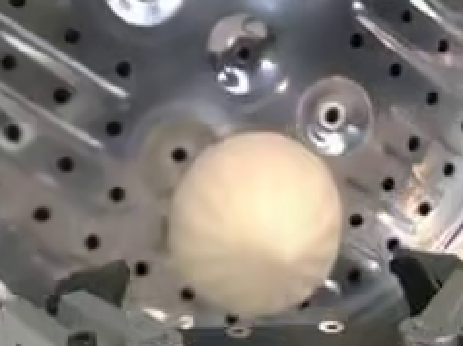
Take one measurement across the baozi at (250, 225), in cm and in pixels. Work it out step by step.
True span ~ 7.0 cm
Endpoints: (168, 225), (343, 225)
Span in pixels = 343 - 168 = 175 px
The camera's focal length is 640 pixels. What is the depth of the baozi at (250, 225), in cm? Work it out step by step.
Distance = focal length * true span / span in pixels = 640 * 7.0 / 175 = 25.6 cm
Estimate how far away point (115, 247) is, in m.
0.275
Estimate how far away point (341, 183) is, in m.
0.297
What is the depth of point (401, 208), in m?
0.309
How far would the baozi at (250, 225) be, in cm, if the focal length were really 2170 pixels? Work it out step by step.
Distance = focal length * true span / span in pixels = 2170 * 7.0 / 175 = 86.8 cm
